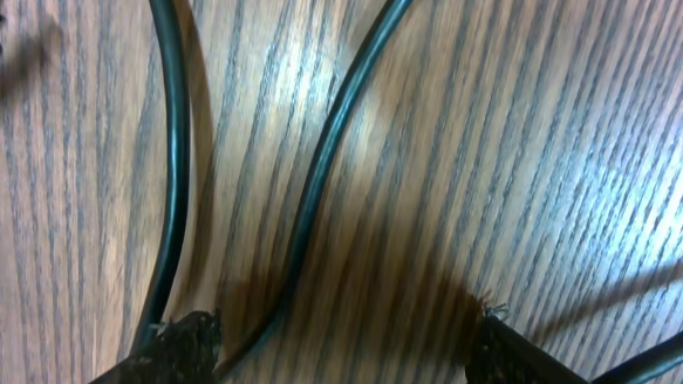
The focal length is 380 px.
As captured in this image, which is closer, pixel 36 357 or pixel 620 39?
pixel 620 39

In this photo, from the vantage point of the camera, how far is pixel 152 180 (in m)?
0.099

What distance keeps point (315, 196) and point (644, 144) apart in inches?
2.93

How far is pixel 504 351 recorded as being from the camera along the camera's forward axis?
0.076 m

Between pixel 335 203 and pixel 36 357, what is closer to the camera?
pixel 335 203

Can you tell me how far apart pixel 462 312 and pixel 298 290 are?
4.2 centimetres

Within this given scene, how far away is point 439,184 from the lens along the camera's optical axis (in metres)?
0.089

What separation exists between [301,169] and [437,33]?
0.043 m

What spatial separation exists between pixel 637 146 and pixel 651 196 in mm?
12

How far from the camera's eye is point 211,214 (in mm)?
98

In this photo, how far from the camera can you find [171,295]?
106 mm

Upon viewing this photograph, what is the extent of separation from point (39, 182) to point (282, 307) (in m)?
0.074

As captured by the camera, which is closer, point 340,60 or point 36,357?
point 340,60

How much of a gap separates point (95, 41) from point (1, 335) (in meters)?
0.095

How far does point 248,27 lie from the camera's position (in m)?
0.087

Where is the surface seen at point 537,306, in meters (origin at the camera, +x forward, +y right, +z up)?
(0.092, 0.048, -0.028)

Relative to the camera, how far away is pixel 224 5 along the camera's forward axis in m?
0.086

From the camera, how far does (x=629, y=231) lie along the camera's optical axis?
0.279 feet

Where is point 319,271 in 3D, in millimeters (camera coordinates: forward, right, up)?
(98, -6, -20)

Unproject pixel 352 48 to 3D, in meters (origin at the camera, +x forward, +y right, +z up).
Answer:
(0.085, 0.002, 0.032)

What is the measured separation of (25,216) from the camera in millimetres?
106
